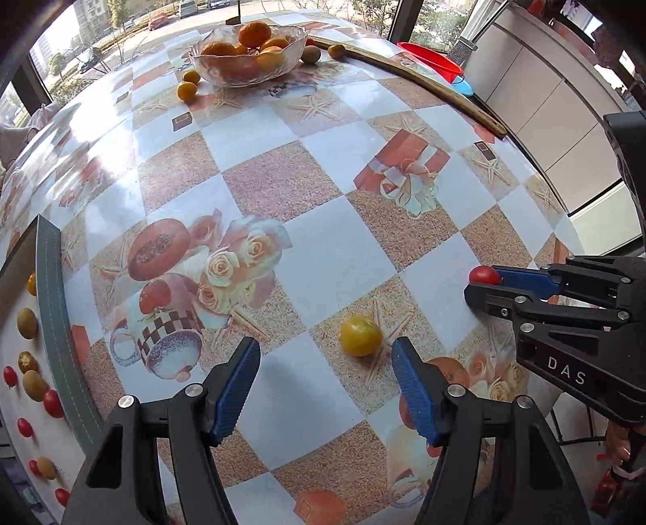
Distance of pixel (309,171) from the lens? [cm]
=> 16.7 cm
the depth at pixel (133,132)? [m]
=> 0.167 m
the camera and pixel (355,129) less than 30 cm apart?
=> yes
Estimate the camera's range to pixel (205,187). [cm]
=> 15.6 cm
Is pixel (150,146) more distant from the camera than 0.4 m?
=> no
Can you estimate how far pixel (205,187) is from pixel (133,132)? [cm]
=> 14.2 cm
